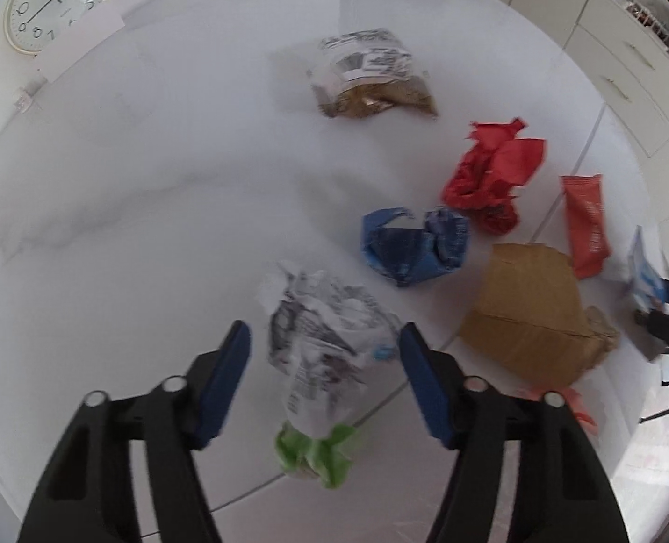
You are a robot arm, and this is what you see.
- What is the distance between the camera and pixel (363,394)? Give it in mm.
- 138 millimeters
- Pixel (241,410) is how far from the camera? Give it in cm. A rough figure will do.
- 13 centimeters
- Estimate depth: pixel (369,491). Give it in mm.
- 123 millimeters
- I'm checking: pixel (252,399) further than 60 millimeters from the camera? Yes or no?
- Yes
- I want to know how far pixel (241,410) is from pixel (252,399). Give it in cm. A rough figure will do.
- 1 centimeter
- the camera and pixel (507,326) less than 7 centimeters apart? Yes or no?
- No
